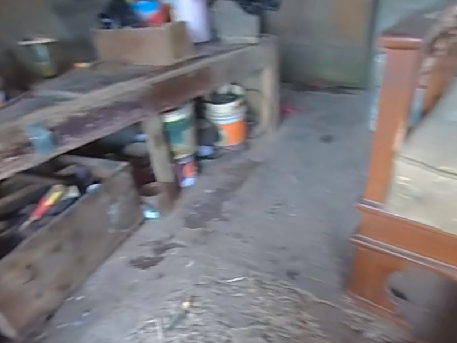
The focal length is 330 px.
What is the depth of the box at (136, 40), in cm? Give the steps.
Edge pixels: (95, 50), (192, 41)
Physical size: about 30.5 cm
Size in pixels = sqrt((192 - 95)^2 + (50 - 41)^2) = 97 px
Distance = focal length * physical size / size in pixels = 330 * 30.5 / 97 = 103.8 cm
